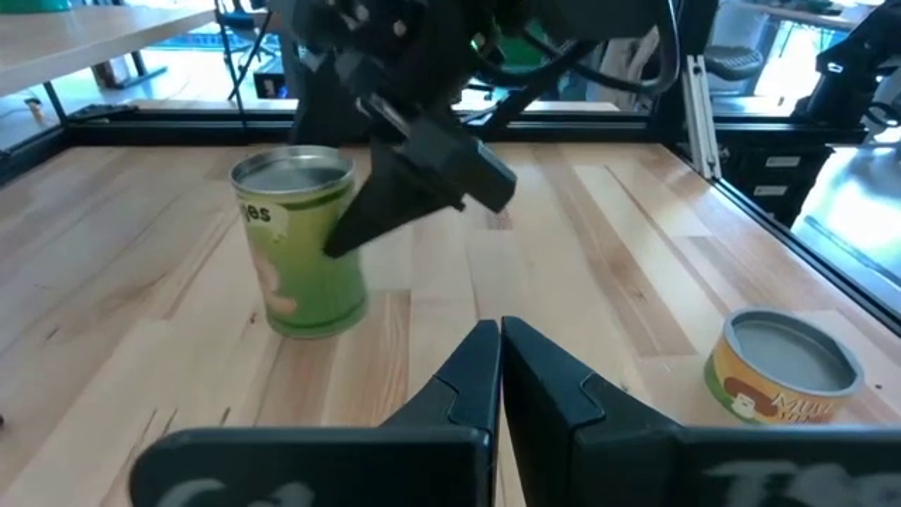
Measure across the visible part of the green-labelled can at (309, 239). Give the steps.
Actual span ~ 11.2 cm
Opposite edges: (285, 146), (333, 330)
Span in pixels = sqrt((333 - 285)**2 + (330 - 146)**2) = 190 px
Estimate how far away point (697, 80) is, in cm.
51.7
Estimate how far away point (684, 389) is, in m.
0.26
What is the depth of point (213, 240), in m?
0.37
